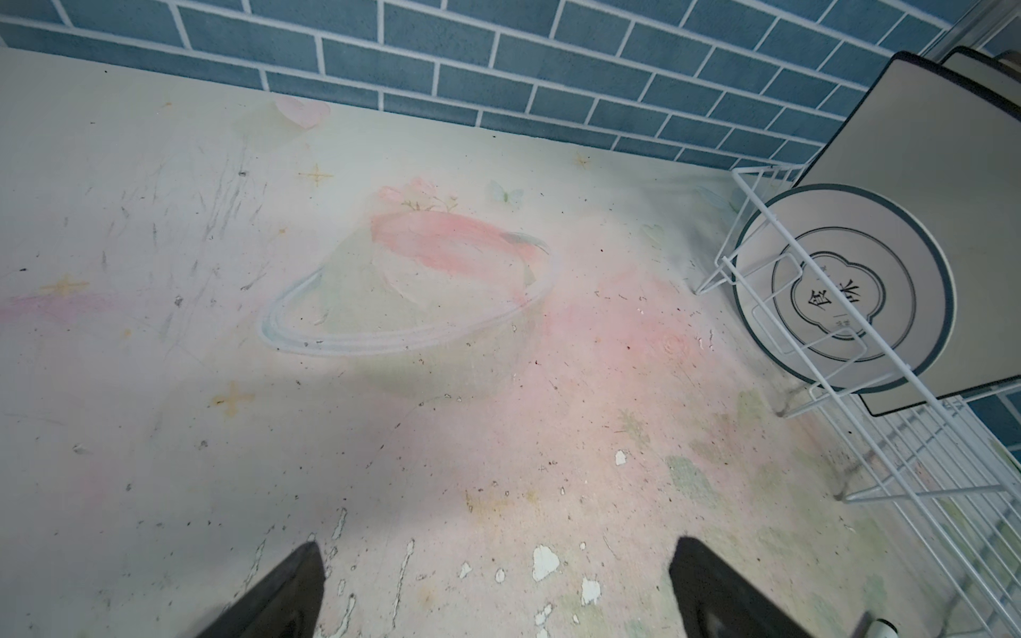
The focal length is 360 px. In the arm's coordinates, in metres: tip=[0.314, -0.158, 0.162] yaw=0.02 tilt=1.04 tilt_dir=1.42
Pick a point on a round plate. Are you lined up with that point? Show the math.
Round plate: pixel (884, 243)
Where the gripper would land if lowered straight down: (421, 574)
Error right in the image ≈ 0.310 m
Error up in the image ≈ 0.197 m
Image right, in the arm's axes = (cos(yaw), sin(yaw)) = (cos(0.02), sin(0.02)) = (1.000, 0.020)
Image up, in the arm's axes = (-sin(yaw), cos(yaw)) = (-0.020, 1.000)
Move = error right × image right + error up × image up = 0.310 × (1.000, 0.020) + 0.197 × (-0.020, 1.000) = (0.306, 0.203) m
Target = tip + move = (0.314, -0.158) + (0.306, 0.203) = (0.620, 0.045) m
Length of the move = √(0.306² + 0.203²) = 0.367 m
Lined up (within 0.02 m)? 0.367 ≥ 0.02, so no
